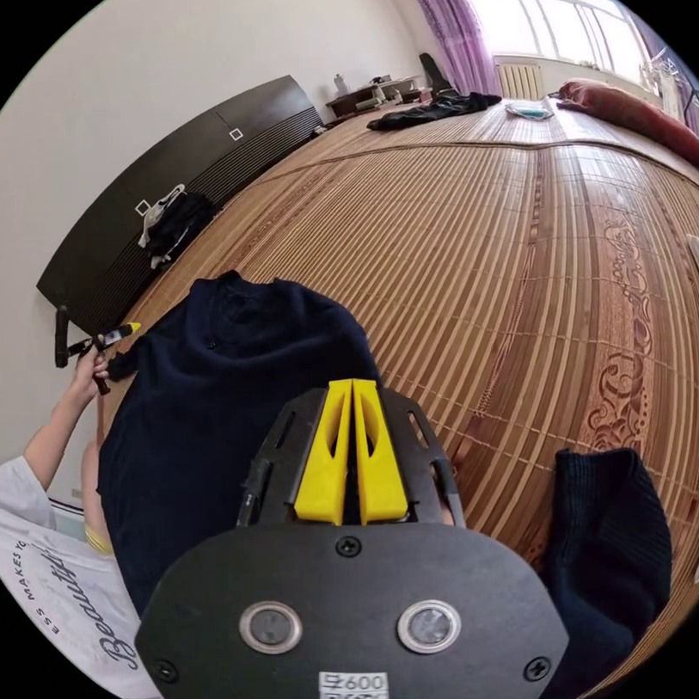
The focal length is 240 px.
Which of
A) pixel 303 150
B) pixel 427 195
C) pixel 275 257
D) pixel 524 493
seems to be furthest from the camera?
pixel 303 150

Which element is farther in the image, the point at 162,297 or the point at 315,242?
the point at 162,297

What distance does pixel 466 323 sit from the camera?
0.205 meters

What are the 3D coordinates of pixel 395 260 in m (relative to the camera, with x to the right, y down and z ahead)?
(0.058, -0.111, 0.288)

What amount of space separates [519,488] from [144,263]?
1.846 meters

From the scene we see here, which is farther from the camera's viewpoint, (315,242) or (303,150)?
(303,150)

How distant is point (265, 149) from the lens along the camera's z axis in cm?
139.2

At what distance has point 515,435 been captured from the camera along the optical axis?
0.440 ft

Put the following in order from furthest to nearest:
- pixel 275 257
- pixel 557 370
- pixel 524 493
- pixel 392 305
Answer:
pixel 275 257, pixel 392 305, pixel 557 370, pixel 524 493

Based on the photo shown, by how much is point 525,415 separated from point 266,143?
2.165m

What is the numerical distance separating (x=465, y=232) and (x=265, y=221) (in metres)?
0.530

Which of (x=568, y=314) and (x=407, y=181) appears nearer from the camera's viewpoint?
(x=568, y=314)

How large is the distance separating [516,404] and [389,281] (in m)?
0.190

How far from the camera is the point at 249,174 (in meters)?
1.405

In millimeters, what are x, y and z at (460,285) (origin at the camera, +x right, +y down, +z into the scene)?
(115, -67, 230)

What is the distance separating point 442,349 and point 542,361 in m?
0.086

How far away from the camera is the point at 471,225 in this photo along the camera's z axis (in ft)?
0.875

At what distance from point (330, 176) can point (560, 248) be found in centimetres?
60.0

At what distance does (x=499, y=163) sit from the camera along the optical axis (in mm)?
315

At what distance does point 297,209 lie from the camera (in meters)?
0.526

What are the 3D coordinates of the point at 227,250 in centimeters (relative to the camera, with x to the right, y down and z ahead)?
(-34.3, -27.8, 59.7)

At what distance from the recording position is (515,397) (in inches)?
5.83

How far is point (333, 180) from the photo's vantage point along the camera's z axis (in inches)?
21.46
